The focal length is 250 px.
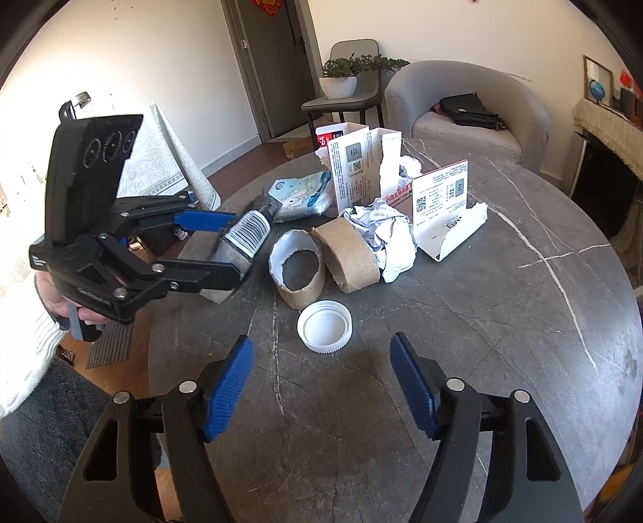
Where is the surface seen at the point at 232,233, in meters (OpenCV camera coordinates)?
(-0.055, -0.023, 0.145)

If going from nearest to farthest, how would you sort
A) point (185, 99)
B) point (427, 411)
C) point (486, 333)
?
1. point (427, 411)
2. point (486, 333)
3. point (185, 99)

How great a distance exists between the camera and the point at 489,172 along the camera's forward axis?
23.8 cm

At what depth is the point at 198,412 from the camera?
0.06 m

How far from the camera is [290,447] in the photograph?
10.1cm

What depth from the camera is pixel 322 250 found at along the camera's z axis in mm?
163

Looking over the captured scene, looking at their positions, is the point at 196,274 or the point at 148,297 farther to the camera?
the point at 196,274

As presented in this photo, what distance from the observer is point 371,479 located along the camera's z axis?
83mm

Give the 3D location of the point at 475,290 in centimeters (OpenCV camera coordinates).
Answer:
(10.3, 1.3, 14.1)

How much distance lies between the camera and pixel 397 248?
0.484 feet

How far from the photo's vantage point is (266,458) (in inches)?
3.83

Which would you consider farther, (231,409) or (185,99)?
(185,99)

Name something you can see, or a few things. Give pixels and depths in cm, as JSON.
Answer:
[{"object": "white cap", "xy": [324, 325], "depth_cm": 14.3}]

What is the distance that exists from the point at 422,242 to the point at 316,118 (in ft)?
9.78

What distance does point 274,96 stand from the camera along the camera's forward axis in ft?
6.54

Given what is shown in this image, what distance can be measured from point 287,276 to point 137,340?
104.2 cm

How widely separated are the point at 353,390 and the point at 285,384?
0.04 meters

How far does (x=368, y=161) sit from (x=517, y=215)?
0.16 meters
